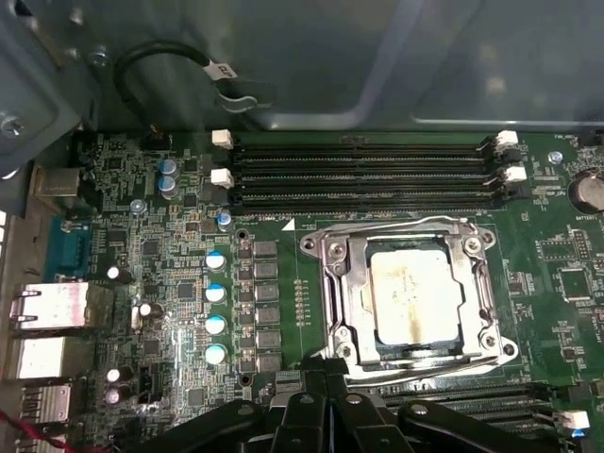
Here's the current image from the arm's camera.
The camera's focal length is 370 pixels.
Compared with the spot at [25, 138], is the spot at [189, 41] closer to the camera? No.
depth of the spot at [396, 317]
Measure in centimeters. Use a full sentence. In camera coordinates, the spot at [396, 317] has a depth of 17.4 centimetres.
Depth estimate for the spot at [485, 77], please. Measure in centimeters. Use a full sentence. The spot at [485, 77] appears at a camera distance of 17.3 centimetres.
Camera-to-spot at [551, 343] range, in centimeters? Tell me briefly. The depth of the spot at [551, 343] is 18.6 centimetres.
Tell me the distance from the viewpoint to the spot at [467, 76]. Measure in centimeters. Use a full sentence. The spot at [467, 76] has a depth from the camera of 17.1 centimetres.
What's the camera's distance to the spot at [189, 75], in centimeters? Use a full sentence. Looking through the camera, the spot at [189, 75] is about 15.9 centimetres away.
